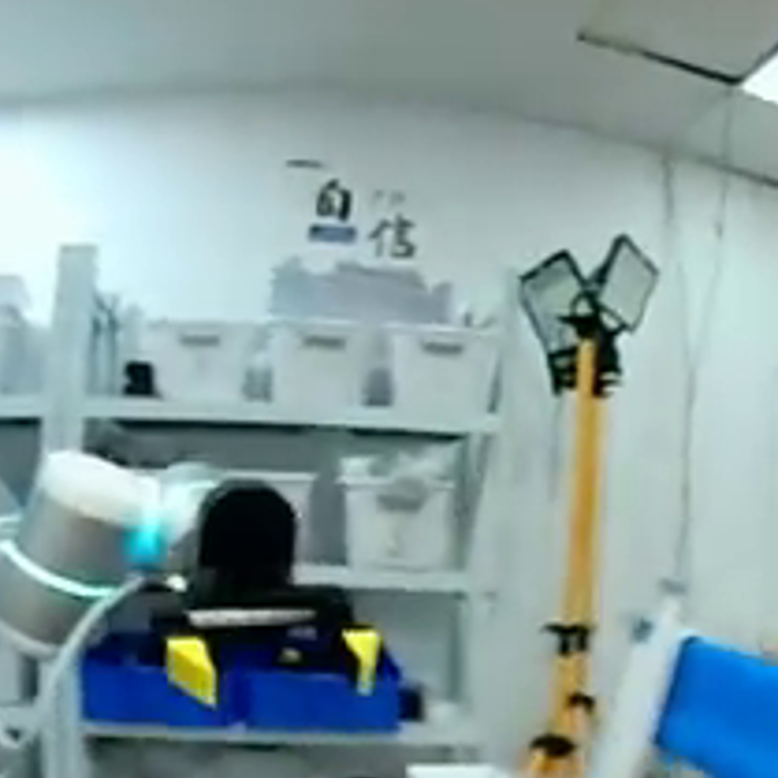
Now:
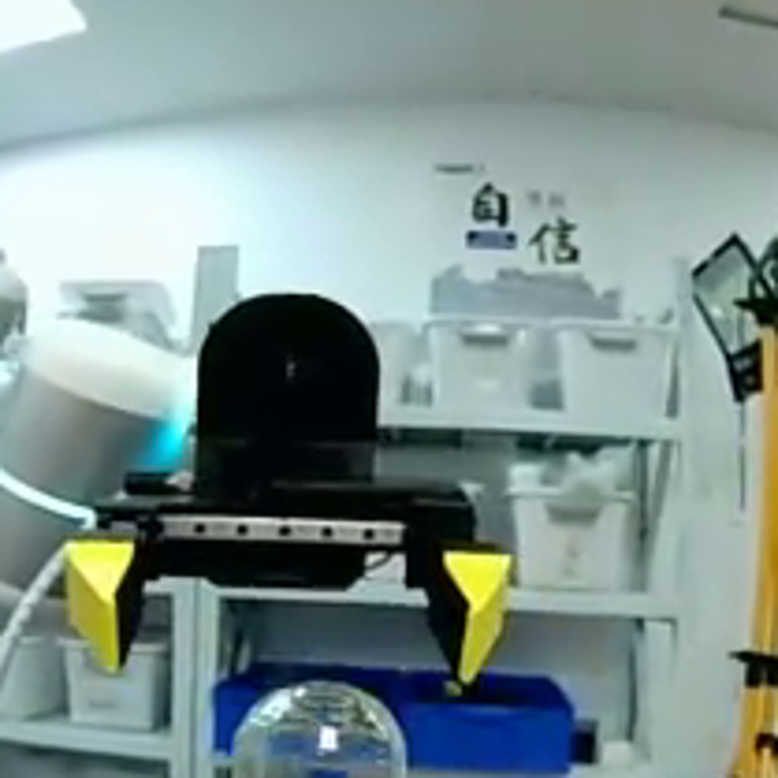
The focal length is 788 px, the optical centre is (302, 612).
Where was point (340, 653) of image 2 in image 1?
hidden
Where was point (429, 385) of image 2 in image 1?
[269, 379]
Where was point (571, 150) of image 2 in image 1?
[415, 148]
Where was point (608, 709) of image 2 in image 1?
[432, 671]
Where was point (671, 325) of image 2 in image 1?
[496, 330]
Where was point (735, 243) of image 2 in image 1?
[563, 257]
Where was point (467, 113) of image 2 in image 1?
[319, 111]
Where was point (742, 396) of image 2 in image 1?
[560, 391]
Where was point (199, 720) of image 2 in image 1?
[66, 694]
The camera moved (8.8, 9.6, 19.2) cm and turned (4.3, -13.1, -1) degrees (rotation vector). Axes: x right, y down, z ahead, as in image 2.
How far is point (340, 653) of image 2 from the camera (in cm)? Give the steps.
In image 1: hidden, so can't triangulate
Depth by eye ≈ 239.6 cm
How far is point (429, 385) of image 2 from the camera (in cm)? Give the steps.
In image 1: (269, 379)
Lens distortion: too large to triangulate
Depth by eye ≈ 190.3 cm
